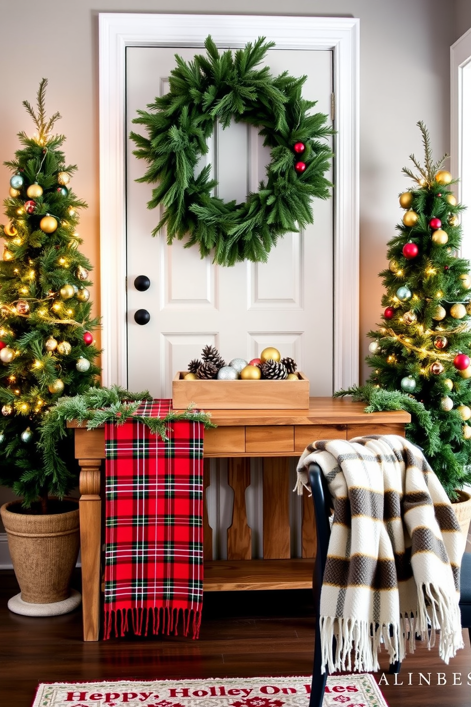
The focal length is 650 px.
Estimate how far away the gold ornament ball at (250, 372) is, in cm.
244.5
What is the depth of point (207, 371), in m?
2.467
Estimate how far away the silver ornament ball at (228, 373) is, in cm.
244.5
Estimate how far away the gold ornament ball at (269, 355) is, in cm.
256.1
